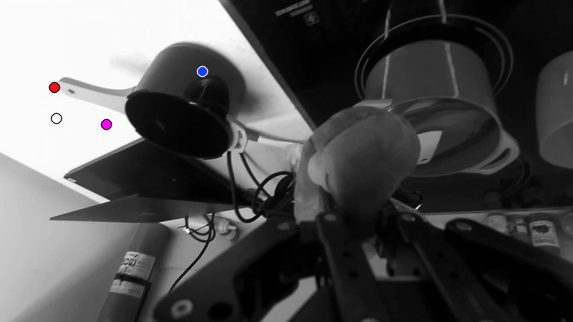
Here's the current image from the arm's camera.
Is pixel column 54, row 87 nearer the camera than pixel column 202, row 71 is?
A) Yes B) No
B) No

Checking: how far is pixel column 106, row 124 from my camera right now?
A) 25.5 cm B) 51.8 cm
B) 51.8 cm

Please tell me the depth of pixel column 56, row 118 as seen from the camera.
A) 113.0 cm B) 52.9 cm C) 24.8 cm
B) 52.9 cm

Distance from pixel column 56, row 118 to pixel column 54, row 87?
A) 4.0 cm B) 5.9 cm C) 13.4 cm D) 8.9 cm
D) 8.9 cm

